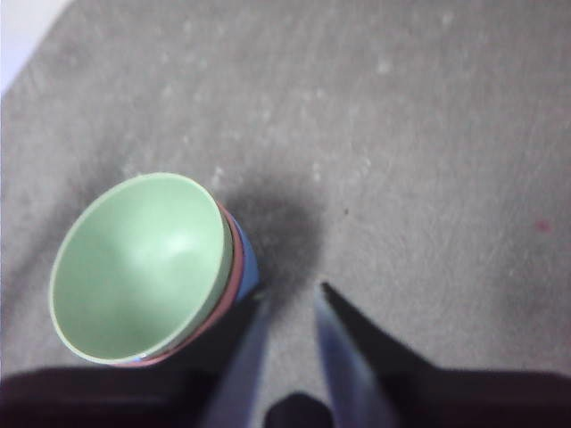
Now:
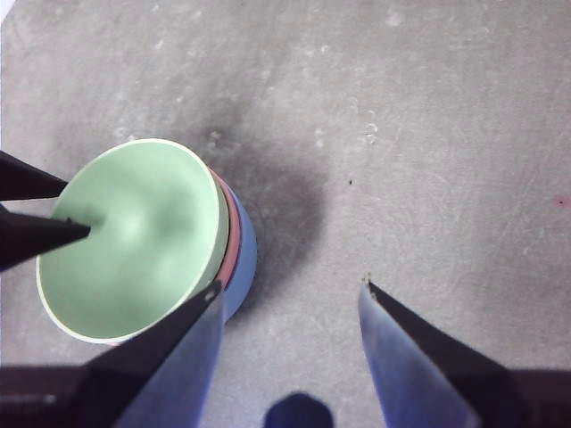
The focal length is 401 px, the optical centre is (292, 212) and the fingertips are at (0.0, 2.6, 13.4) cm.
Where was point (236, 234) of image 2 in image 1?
[239, 261]
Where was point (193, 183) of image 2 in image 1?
[199, 214]
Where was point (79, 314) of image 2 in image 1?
[88, 336]
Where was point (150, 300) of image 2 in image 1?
[155, 324]
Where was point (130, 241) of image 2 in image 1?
[137, 269]
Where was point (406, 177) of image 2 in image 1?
[398, 207]
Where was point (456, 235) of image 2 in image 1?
[446, 259]
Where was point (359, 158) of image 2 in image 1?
[354, 189]
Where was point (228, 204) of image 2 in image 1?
[232, 233]
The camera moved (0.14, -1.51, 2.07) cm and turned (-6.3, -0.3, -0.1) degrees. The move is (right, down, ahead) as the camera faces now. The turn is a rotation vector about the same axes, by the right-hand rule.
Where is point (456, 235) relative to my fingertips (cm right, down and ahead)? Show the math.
Match in image 1: (446, 259)
Lens distortion: small
Without the rotation = (446, 259) rotated by (6.3, 0.3, 0.1) degrees = (447, 215)
Disparity in y = 215 − 235 = -20 px
Pixels from centre = 215 − 212 = 3 px
Depth = (focal length × move down − pixels from centre × move ahead) / disparity = (401 × (-1.51) − 3 × 2.07) / (-20) = (-605.51 − 6.21) / (-20) = -611.72 / (-20) = 30.6 cm
Right of the camera = (x − centre x) × depth / focal length = (456 − 292) × 30.6 / 401 = 12.5 cm
Down from the camera = (y − centre y) × depth / focal length = (235 − 212) × 30.6 / 401 = 1.8 cm
Offset = (right, down, depth) − fingertips = (12.5, 1.8, 30.6) − (0.0, 2.6, 13.4) = (12.5, -0.8, 17.2) cm
Would closing now pinch that exact spot? no
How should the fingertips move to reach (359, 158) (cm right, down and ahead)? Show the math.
Match in image 1: (354, 189)
Lens distortion: small, but the point shifts too little to triangulate reliably
Depth ≈ 36.6 cm
Right of the camera = (x − centre x) × depth / focal length = (359 − 292) × 36.6 / 401 = 6.1 cm
Down from the camera = (y − centre y) × depth / focal length = (158 − 212) × 36.6 / 401 = -4.9 cm
Offset = (right, down, depth) − fingertips = (6.1, -4.9, 36.6) − (0.0, 2.6, 13.4) = (6.1, -7.5, 23.2) cm
Would closing now pinch that exact spot? no
